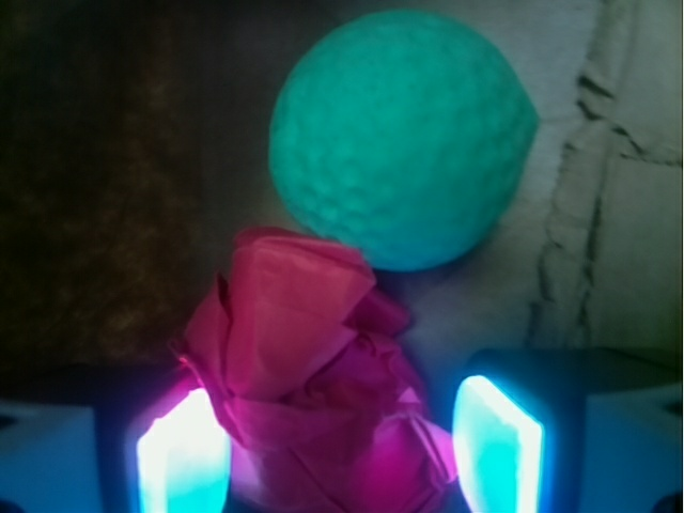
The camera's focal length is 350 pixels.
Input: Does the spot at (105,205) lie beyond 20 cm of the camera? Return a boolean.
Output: False
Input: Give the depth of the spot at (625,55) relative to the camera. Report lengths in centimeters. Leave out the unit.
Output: 6.0
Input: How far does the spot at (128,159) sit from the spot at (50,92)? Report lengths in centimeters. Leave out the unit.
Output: 2.1
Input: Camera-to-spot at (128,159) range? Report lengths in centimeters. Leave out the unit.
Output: 8.1
